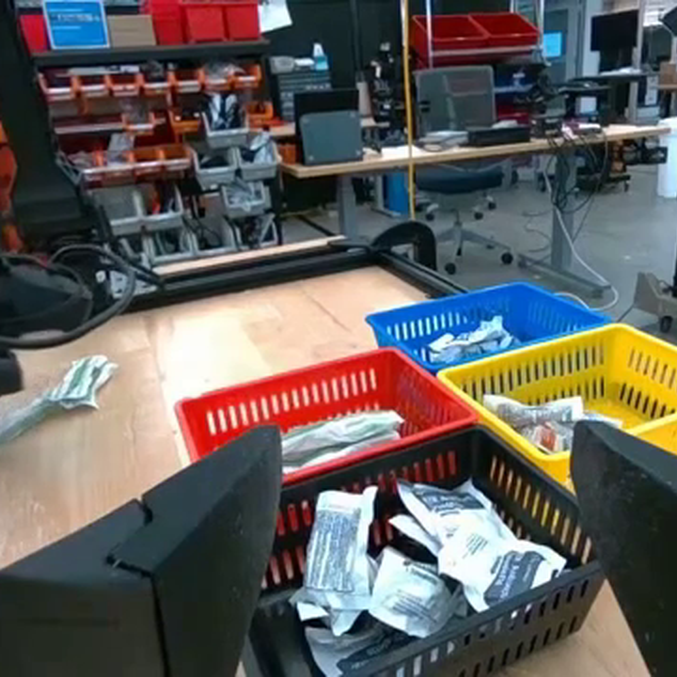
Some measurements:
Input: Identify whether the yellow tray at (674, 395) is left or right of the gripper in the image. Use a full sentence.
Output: Measured against the claw, the yellow tray at (674, 395) lies right.
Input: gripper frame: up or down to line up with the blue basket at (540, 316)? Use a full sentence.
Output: To aim directly at the blue basket at (540, 316), the end effector must shift, in its own frame, down.
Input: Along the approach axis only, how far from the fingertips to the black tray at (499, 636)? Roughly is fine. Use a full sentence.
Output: Along where the gripper points, the separation between its tips and the black tray at (499, 636) is 9 cm.
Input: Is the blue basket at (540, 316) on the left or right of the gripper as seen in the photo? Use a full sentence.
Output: For alignment with the blue basket, the direction of travel is right.
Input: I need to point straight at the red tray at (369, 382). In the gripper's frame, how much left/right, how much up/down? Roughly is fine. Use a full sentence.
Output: To line the gripper up with the red tray at (369, 382) in its own frame, it should move 1 cm left and 12 cm down.
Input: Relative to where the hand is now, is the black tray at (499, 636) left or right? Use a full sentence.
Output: With the gripper as reference, the black tray at (499, 636) sits to the right.
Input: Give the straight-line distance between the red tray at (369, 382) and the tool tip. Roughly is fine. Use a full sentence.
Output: Measured at the fingertips, my distance to the red tray at (369, 382) is 31 cm.
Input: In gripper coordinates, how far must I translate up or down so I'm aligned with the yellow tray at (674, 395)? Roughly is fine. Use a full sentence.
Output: The up/down offset of the yellow tray at (674, 395) from the tool axis, in the end effector's frame, is 11 cm down.
